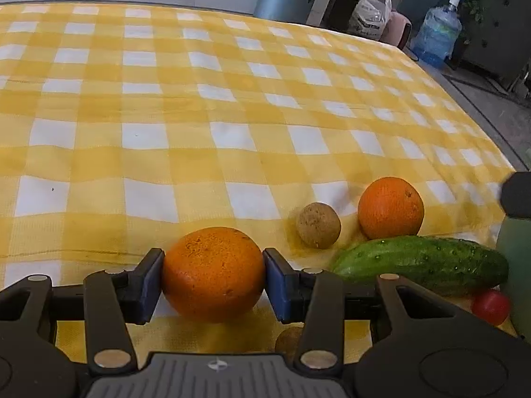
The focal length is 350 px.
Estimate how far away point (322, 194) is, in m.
0.231
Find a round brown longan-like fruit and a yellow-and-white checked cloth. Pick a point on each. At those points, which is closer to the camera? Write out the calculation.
Round brown longan-like fruit: at (318, 225), depth ≈ 19.1 cm
Yellow-and-white checked cloth: at (131, 123), depth ≈ 23.6 cm
Comparison: 19.1 < 23.6
Closer to the camera: round brown longan-like fruit
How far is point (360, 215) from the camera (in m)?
0.213
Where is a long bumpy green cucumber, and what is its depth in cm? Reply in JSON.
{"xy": [423, 265], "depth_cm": 16.4}
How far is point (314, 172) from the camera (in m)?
0.245
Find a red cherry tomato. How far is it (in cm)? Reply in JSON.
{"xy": [490, 307], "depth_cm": 17.2}
